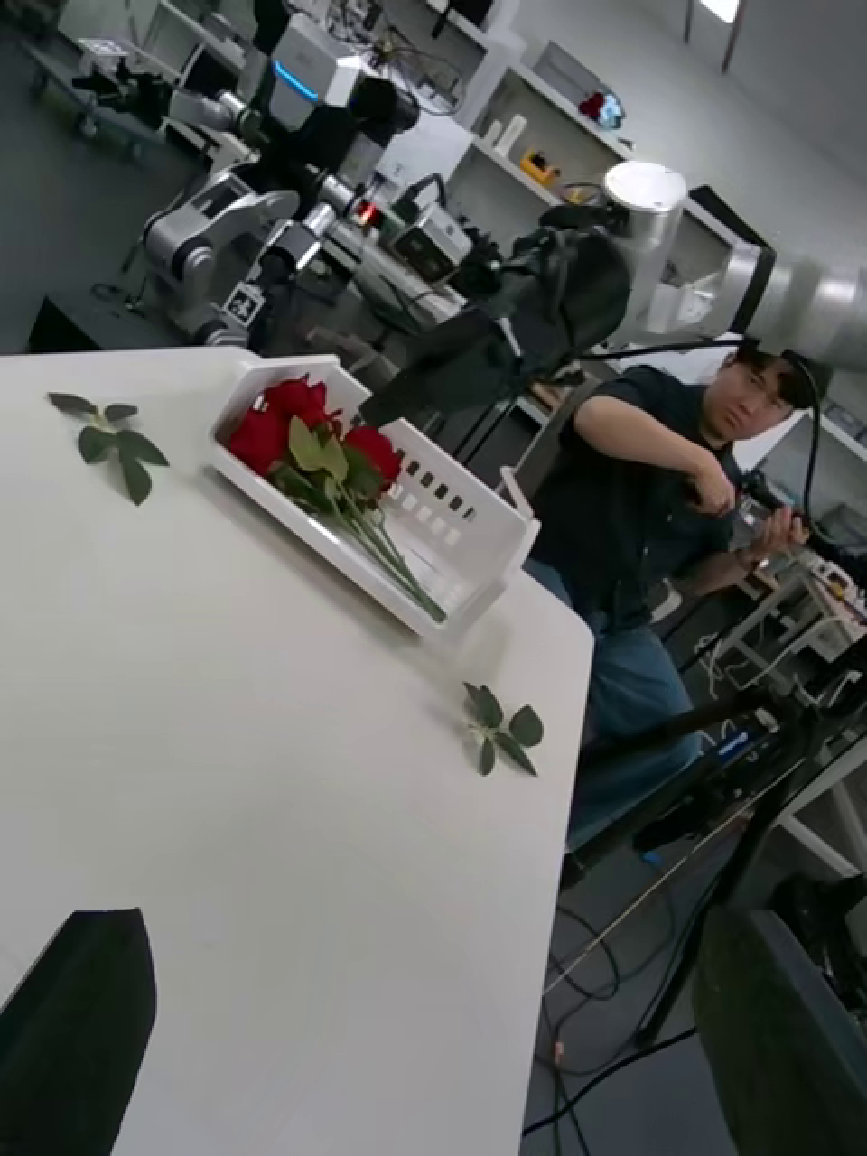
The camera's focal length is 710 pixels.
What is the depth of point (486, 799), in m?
0.643
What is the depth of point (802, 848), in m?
2.704
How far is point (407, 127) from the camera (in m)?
2.011
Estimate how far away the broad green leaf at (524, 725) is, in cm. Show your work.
True span ≈ 4.0 cm
Edge pixels: (514, 715), (541, 742)
Span in pixels = √((541 - 514)² + (742 - 715)²) = 38 px
Depth = focal length · true span / span in pixels = 710 · 4.0 / 38 = 74.7 cm
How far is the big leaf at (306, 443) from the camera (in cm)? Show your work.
True span ≈ 5.2 cm
Edge pixels: (306, 425), (306, 472)
Span in pixels = 472 - 425 = 47 px
Depth = focal length · true span / span in pixels = 710 · 5.2 / 47 = 78.6 cm
